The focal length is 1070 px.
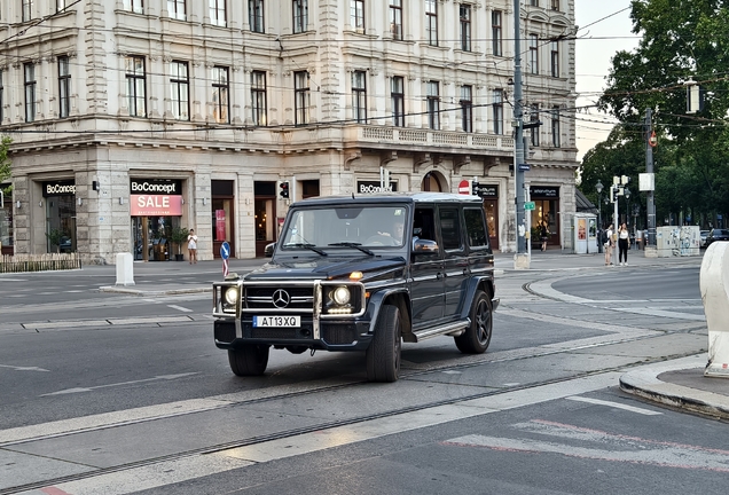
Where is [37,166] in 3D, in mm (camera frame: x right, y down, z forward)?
(-14647, -3617, 47969)

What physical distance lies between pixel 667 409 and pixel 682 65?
5681 centimetres

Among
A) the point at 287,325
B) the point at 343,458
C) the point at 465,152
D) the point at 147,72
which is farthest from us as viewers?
the point at 465,152

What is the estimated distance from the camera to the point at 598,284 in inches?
1199

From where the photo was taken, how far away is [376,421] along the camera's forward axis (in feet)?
29.6

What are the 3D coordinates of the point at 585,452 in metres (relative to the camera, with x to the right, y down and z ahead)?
(1.59, 1.47, 7.70)

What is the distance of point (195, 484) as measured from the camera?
689cm

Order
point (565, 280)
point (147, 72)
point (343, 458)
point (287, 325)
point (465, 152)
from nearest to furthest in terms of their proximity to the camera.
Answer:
point (343, 458) < point (287, 325) < point (565, 280) < point (147, 72) < point (465, 152)

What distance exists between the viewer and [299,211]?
12.6 meters

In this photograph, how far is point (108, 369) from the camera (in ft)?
42.0

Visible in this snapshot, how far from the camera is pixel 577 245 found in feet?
192

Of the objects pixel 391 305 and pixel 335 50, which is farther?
pixel 335 50

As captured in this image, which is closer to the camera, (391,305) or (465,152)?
(391,305)

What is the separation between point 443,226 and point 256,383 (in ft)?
10.3

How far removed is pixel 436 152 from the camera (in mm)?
55656

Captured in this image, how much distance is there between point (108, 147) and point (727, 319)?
3772 centimetres

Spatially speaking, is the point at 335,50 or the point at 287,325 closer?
the point at 287,325

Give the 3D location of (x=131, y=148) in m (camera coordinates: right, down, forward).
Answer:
(-10.05, -4.27, 46.19)

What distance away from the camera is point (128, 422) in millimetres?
9211

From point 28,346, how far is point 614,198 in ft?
119

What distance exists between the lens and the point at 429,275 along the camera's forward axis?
12258 mm

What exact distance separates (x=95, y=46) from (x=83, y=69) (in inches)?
46.2

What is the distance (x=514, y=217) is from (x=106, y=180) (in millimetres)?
25978
